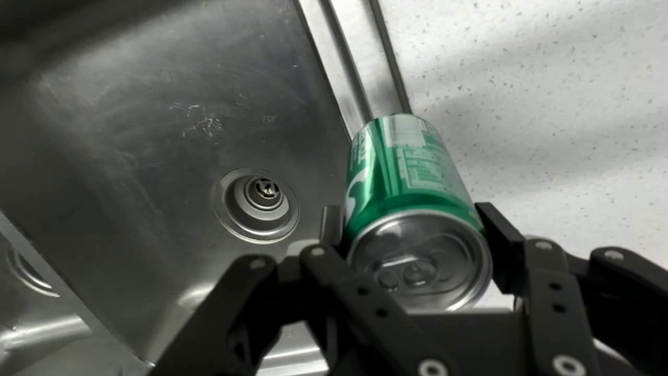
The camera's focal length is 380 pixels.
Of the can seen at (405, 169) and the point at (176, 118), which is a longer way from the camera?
The point at (176, 118) is further away.
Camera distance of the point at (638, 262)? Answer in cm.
Depth: 11.2cm.
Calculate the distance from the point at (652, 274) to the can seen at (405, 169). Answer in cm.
Looks like 8.2cm.
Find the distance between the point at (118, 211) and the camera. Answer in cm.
50.7cm.
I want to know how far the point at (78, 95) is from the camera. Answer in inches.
Close to 17.5in.
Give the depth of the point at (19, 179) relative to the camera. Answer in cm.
Around 40.3cm.
